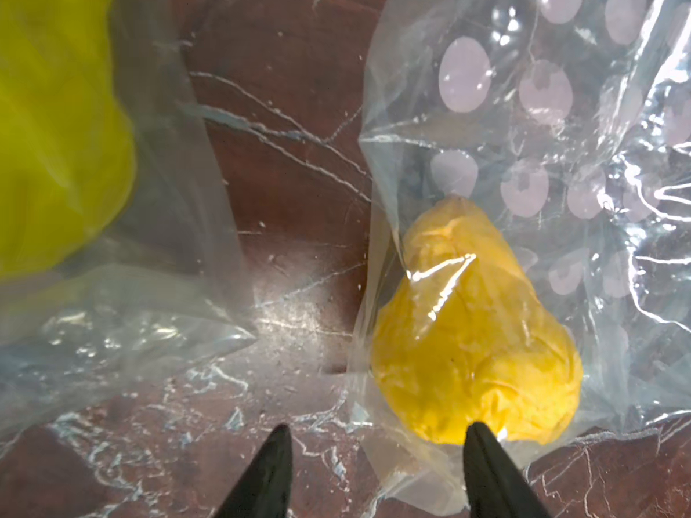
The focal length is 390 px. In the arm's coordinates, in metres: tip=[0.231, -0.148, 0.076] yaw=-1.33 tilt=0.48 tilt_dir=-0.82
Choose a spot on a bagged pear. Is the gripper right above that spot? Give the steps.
Bagged pear: at (473, 335)
Where the gripper would land: (311, 319)
Error right in the image ≈ 0.041 m
Error up in the image ≈ 0.007 m, ignoring height (the point only appears below the landing spot because of the viewpoint)
Image right, in the arm's axes = (cos(yaw), sin(yaw)) = (cos(-1.33), sin(-1.33)) = (0.238, -0.971)
Image up, in the arm's axes = (-sin(yaw), cos(yaw)) = (0.971, 0.238)
Move = error right · image right + error up · image up = 0.041 · (0.238, -0.971) + 0.007 · (0.971, 0.238) = (0.017, -0.038) m
New position = tip + move = (0.231, -0.148) + (0.017, -0.038) = (0.248, -0.186) m
Distance to move = √(0.017² + (-0.038)²) = 0.042 m
Lined up (within 0.02 m)? 0.042 ≥ 0.02, so no
